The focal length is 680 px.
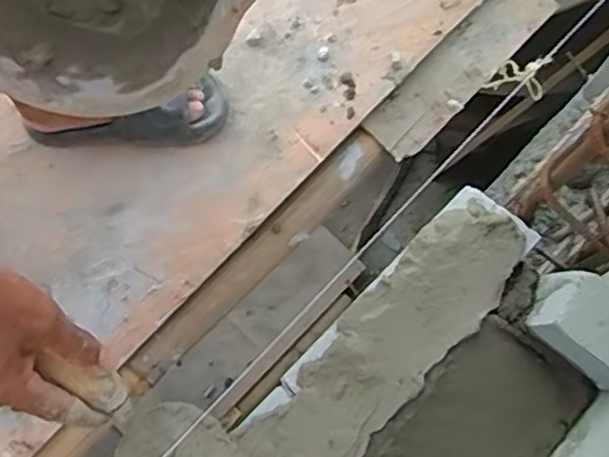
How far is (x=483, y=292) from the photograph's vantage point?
20.70 inches

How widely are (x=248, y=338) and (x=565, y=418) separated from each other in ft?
7.063

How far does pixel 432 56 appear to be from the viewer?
95.5cm

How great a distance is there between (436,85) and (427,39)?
0.063 meters

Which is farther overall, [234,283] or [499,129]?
[499,129]

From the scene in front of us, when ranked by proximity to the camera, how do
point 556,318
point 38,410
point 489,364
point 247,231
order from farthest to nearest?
1. point 247,231
2. point 489,364
3. point 556,318
4. point 38,410

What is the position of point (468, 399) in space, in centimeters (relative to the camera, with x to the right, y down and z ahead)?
(12.5, 13.0, 51.1)

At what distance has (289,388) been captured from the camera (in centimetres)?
51.9

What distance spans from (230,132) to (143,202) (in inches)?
5.71

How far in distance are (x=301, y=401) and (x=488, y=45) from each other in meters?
0.643

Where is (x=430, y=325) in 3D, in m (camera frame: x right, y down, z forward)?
(0.098, 0.076, 0.526)

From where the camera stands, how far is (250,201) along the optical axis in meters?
0.864

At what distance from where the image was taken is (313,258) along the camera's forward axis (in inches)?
108.95

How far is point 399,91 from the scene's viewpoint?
0.935 m

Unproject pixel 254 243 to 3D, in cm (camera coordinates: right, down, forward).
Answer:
(-6.4, 2.0, 88.1)

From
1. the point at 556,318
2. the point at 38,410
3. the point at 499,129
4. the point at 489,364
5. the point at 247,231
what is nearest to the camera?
the point at 38,410

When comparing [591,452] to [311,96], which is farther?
[311,96]

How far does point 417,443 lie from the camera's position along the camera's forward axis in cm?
50.4

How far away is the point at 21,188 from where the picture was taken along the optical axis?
0.890 metres

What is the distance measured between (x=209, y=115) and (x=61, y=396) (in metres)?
0.516

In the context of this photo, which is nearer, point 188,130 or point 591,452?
point 591,452

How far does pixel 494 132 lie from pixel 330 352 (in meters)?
2.277

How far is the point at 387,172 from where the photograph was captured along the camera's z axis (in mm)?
2619
